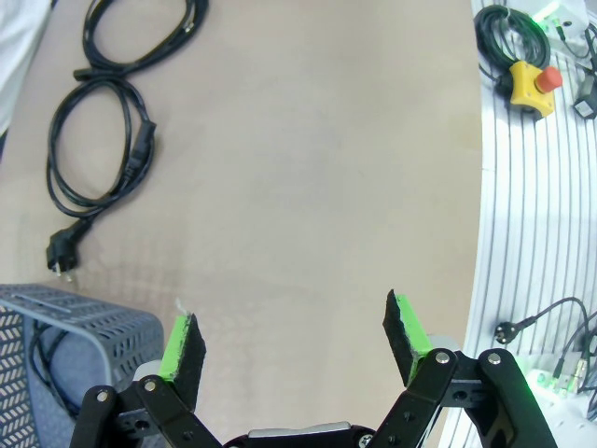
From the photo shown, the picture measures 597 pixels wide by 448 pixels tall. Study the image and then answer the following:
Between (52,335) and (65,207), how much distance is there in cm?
15.4

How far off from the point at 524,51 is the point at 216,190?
61.0 cm

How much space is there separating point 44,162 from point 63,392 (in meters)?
0.28

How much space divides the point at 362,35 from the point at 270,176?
19.5 cm

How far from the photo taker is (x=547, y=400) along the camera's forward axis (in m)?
0.37

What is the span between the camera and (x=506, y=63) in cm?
46.2

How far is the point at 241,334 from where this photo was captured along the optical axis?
31.4 cm

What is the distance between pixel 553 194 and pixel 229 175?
0.54m

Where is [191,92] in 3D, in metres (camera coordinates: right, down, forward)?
(-0.115, -0.144, 0.327)

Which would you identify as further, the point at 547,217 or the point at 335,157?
the point at 547,217

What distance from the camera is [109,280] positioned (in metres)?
0.32

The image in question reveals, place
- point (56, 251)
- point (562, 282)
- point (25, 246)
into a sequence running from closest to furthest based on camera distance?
1. point (56, 251)
2. point (25, 246)
3. point (562, 282)

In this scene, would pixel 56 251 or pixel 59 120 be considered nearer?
pixel 56 251

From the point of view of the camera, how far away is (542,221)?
47.2 centimetres

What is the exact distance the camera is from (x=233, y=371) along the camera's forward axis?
312 mm

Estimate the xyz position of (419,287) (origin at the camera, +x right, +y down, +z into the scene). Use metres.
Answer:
(0.118, 0.057, 0.318)

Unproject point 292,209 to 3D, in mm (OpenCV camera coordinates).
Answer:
(-7, -18, 321)

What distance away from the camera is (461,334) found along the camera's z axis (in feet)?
1.03

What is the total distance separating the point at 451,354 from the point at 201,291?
0.27 m

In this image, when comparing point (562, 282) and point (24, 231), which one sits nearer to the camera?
point (24, 231)

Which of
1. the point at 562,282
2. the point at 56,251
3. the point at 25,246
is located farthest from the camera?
the point at 562,282

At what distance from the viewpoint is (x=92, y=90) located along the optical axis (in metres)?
0.33

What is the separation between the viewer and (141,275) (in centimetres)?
31.6
